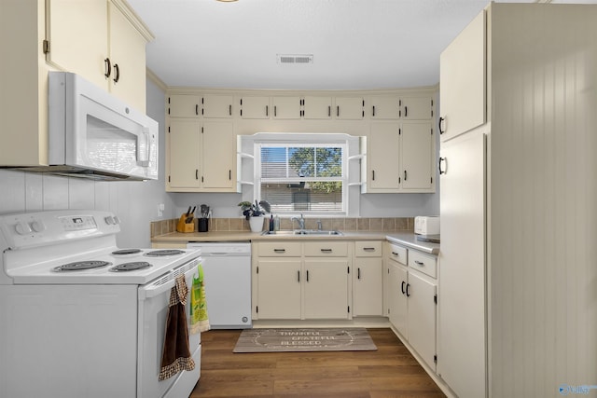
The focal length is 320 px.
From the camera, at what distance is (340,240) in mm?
3242

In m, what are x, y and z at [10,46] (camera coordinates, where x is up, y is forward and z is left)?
(0.61, 1.31, 1.16)

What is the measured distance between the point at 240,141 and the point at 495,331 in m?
2.93

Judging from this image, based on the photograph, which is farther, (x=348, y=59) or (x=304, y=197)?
(x=304, y=197)

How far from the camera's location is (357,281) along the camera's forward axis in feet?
10.6

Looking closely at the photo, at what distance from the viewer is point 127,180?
2.34 metres

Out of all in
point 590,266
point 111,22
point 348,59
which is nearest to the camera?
point 590,266

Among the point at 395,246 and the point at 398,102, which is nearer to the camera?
the point at 395,246

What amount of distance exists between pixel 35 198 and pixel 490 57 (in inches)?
94.3

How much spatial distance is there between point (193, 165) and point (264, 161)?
2.68 ft

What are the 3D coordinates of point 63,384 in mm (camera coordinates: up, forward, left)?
(-797, 1395, 1007)

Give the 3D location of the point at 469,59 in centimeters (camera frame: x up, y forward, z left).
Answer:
(75, 174, -92)

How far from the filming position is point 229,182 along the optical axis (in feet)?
11.7

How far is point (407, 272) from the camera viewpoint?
2701mm

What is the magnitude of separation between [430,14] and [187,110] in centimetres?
251

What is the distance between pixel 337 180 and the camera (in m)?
3.87

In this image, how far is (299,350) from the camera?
2.73 m

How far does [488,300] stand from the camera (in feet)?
5.25

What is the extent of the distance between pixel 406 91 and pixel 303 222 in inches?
72.8

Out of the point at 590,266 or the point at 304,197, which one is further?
the point at 304,197

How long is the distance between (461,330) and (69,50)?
2.46 meters

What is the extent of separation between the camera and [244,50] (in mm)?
2678

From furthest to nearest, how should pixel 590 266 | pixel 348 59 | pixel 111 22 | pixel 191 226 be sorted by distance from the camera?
pixel 191 226 → pixel 348 59 → pixel 111 22 → pixel 590 266
